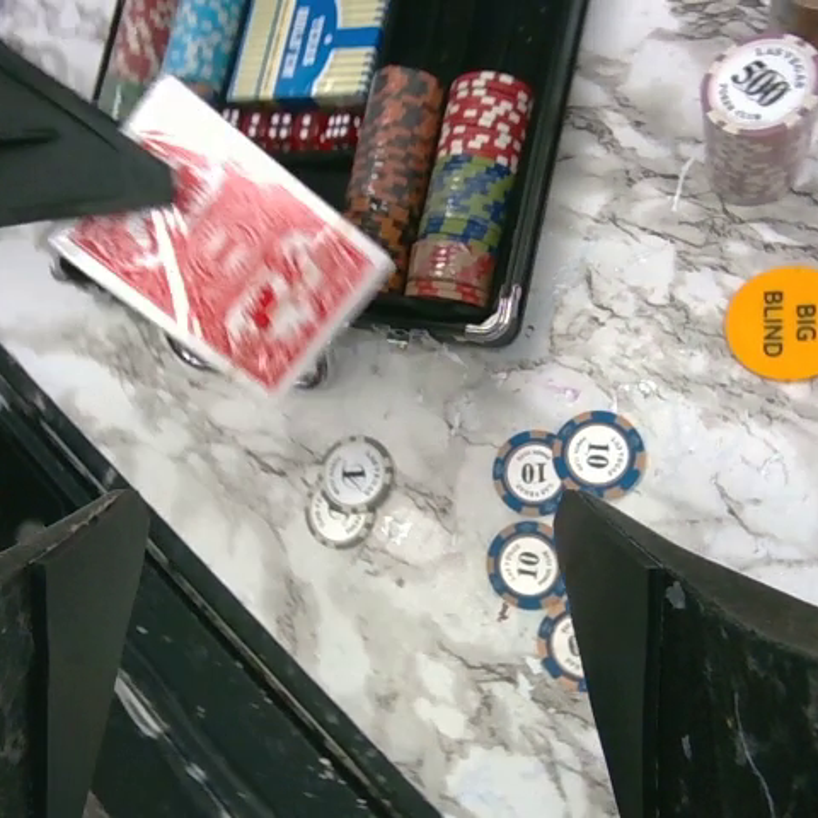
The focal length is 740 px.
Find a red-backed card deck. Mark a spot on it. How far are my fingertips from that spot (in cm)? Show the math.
Where the fingertips would meet: pixel (352, 508), depth ~ 14.9 cm
Red-backed card deck: pixel (241, 264), depth ~ 23.5 cm
Ahead = object depth - fingertip depth = 23.5 - 14.9 = 8.6 cm
Right of the fingertips ~ -3.8 cm
Down from the fingertips ~ -6.6 cm
Straight-line distance = sqrt(ahead**2 + right**2 + down**2) = sqrt(8.6**2 + (-3.8)**2 + (-6.6)**2) = 11.5 cm
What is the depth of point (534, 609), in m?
0.335
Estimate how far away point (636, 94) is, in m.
0.352
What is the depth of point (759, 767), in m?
0.070
